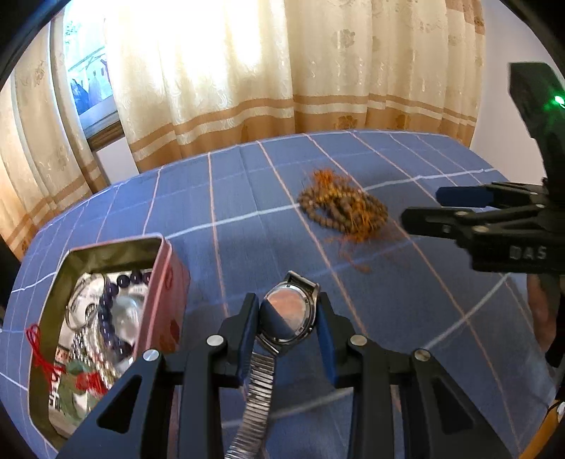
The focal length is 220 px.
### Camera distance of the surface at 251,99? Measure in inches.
24.0 in

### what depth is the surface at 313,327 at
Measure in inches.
4.3 in

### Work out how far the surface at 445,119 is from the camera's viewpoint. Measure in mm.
789 mm

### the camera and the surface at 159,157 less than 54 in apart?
yes

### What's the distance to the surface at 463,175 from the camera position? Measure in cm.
28.4 cm

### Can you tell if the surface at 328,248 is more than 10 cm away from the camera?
yes

